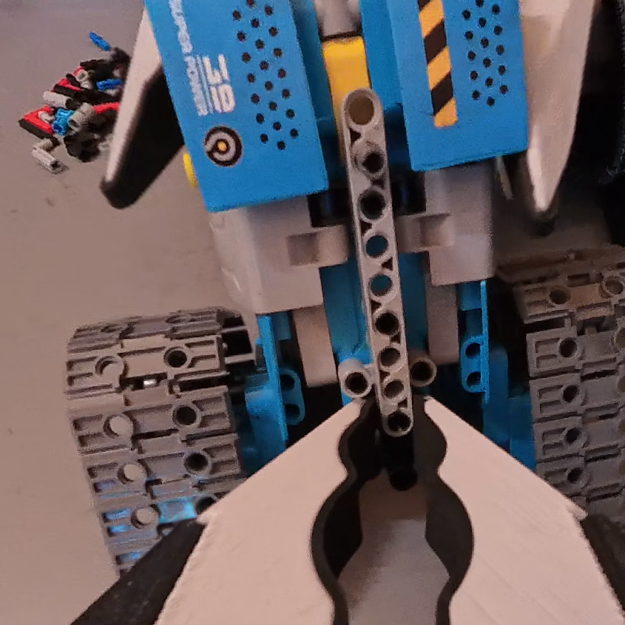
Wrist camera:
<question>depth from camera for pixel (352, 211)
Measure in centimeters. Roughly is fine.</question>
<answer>About 13 cm</answer>
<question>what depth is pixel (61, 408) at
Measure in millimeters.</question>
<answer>About 254 mm</answer>
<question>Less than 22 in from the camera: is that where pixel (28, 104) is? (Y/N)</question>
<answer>Y</answer>
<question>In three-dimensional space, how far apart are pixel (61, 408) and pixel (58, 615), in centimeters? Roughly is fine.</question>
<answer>About 9 cm</answer>
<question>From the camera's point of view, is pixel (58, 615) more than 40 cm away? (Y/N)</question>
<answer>N</answer>
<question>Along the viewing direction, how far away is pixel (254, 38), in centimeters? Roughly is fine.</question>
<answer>About 12 cm</answer>
